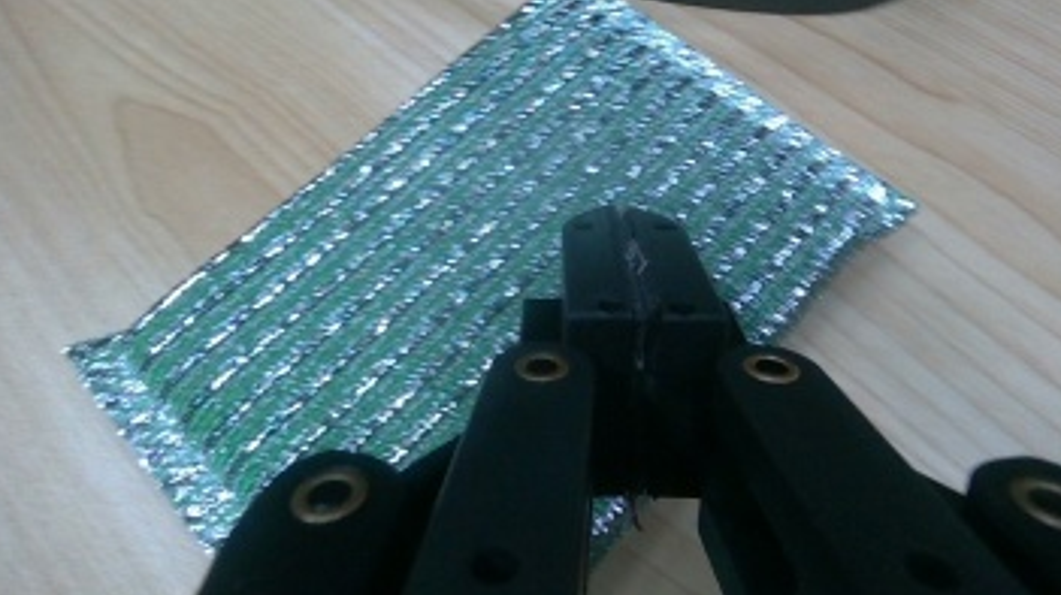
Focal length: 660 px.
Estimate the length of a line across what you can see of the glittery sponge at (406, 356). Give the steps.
Physical size ≈ 12.3 cm
Edge pixels: (192, 524), (749, 89)
Size in the image = sqrt((749 - 192)^2 + (524 - 89)^2) = 707 px
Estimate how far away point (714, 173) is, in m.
0.120
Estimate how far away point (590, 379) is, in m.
0.072
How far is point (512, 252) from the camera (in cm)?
11.3
